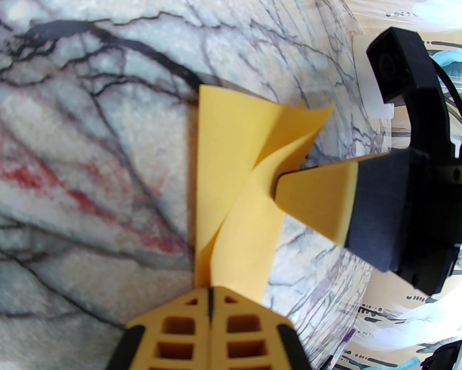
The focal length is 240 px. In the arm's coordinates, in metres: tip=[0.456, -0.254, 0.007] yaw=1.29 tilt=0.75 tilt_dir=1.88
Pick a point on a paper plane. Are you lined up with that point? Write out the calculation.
Paper plane: at (231, 170)
Going straight down, the gripper lands at: (196, 289)
Offset right in the image ≈ 0.013 m
Offset up in the image ≈ 0.049 m
Image right, in the arm's axes = (cos(yaw), sin(yaw)) = (cos(1.29), sin(1.29)) = (0.277, 0.961)
Image up, in the arm's axes = (-sin(yaw), cos(yaw)) = (-0.961, 0.277)
Move = offset right * image right + offset up * image up = 0.013 * (0.277, 0.961) + 0.049 * (-0.961, 0.277) = (-0.043, 0.026) m
Goal = tip + move = (0.456, -0.254) + (-0.043, 0.026) = (0.413, -0.228) m
Distance to move = sqrt((-0.043)^2 + 0.026^2) = 0.050 m
Lined up (within 0.02 m)? 0.050 >= 0.02, so no
